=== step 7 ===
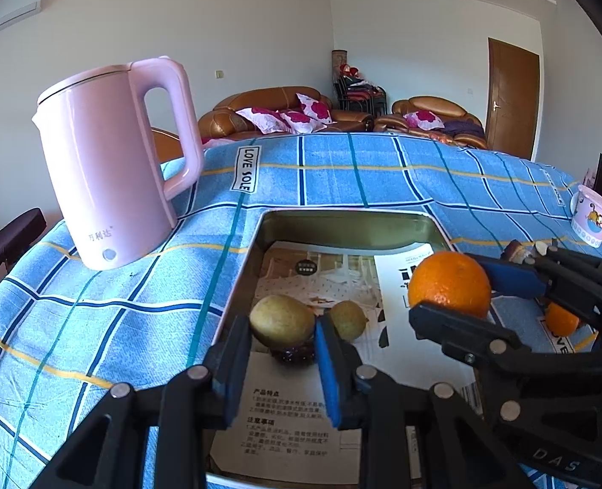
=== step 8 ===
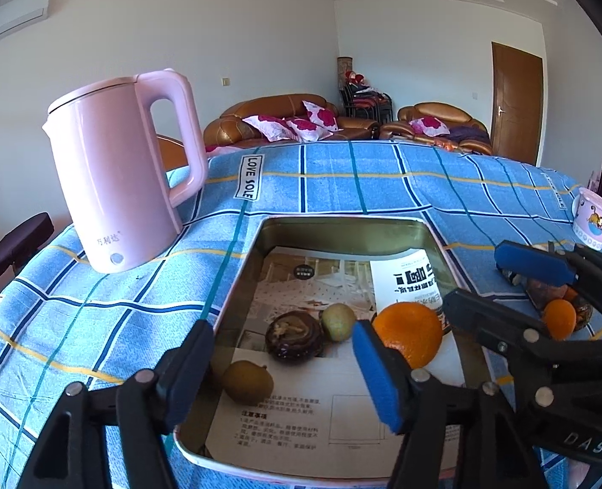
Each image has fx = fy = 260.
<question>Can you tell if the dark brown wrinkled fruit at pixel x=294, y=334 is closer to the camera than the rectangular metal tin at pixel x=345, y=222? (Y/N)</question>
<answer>Y</answer>
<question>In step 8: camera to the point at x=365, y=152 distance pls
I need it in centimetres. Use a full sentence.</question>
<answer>Along the camera's viewing axis, the point at x=365, y=152 is 38.7 cm out.</answer>
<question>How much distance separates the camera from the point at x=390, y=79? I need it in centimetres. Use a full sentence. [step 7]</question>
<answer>The point at x=390, y=79 lies at roughly 334.8 cm from the camera.</answer>
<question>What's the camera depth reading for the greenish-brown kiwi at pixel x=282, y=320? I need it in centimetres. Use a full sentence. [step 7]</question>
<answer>The distance between the lens and the greenish-brown kiwi at pixel x=282, y=320 is 10.6 cm.</answer>
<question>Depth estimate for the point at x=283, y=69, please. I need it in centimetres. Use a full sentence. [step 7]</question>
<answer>The point at x=283, y=69 has a depth from the camera of 279.8 cm.</answer>
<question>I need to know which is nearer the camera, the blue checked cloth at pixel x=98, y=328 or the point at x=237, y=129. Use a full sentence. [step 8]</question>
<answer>Between the blue checked cloth at pixel x=98, y=328 and the point at x=237, y=129, the lens is nearest to the blue checked cloth at pixel x=98, y=328.</answer>
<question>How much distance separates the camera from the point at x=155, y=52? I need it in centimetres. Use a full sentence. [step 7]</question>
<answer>The camera is separated from the point at x=155, y=52 by 151.4 cm.</answer>
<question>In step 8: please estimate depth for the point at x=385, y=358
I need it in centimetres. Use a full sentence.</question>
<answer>By my estimate, the point at x=385, y=358 is 8.2 cm from the camera.</answer>
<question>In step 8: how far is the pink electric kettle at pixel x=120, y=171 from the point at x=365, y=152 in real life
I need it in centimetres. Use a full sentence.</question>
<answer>A straight line from the point at x=365, y=152 to the pink electric kettle at pixel x=120, y=171 would be 34.4 cm long.</answer>
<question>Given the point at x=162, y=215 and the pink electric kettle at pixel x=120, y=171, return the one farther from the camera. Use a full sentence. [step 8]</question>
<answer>Of the two, the point at x=162, y=215 and the pink electric kettle at pixel x=120, y=171, the farther is the point at x=162, y=215.</answer>
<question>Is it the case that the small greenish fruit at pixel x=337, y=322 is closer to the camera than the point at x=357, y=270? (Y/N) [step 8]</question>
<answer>Y</answer>
